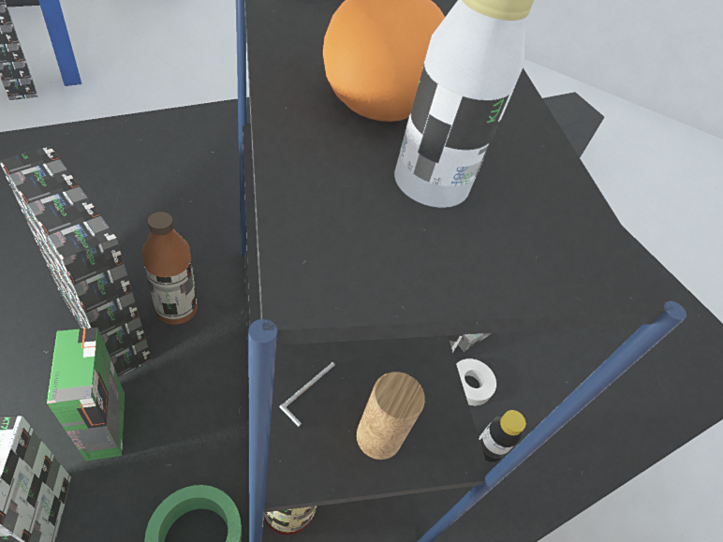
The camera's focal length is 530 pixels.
Operator: Looking at this photo, what's the depth of the spot at <74, 320>?
Robot: 79.4 centimeters from the camera.
Operator: I'd like the distance from the camera to the spot at <444, 225>.
Robot: It's 27.3 centimeters away.
Operator: between the bottle at <169, 271> and the cylinder at <390, 415> which is further from camera
Robot: The bottle, it's more distant.
Operator: Would the spot at <486, 30> be more than 40 centimeters from the camera in this shot?
Robot: no
Operator: How far is the box at <87, 393> from me, looking through this camera?
Robot: The camera is 55.6 centimeters from the box at <87, 393>.
